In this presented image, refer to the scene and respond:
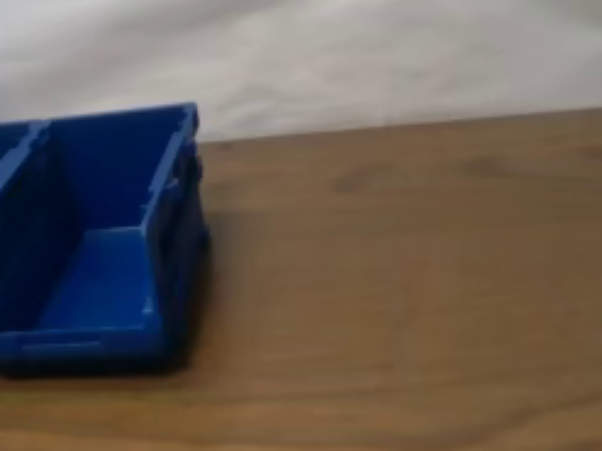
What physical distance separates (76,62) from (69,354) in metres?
0.277

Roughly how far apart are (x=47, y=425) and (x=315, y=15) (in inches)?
12.92

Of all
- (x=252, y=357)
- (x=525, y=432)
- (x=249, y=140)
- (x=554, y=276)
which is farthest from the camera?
(x=249, y=140)

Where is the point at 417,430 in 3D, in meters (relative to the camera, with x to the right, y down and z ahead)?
(0.048, 0.086, 0.342)

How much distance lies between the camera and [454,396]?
358mm

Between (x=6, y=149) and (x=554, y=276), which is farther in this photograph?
(x=6, y=149)

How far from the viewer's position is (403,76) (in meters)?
0.570

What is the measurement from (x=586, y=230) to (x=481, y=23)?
16.6 centimetres

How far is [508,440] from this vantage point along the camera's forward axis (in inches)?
13.14

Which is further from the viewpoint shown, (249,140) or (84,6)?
(249,140)

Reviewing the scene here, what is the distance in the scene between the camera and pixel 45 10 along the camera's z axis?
55.3 centimetres

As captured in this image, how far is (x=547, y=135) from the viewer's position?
56.8 centimetres

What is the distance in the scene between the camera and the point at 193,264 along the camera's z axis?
1.421ft

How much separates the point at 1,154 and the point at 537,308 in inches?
12.87

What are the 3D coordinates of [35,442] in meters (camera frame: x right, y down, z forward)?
(-0.122, 0.099, 0.352)

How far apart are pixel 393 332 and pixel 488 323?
46 mm

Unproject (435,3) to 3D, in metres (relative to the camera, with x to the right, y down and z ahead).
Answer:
(0.087, -0.147, 0.543)

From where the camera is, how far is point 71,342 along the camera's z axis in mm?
367

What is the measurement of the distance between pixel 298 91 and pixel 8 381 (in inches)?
11.64

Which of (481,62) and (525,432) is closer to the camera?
(525,432)

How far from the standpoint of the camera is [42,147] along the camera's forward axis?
0.448m

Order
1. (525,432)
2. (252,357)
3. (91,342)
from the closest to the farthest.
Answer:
(525,432) → (91,342) → (252,357)

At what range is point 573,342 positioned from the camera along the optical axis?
15.09 inches
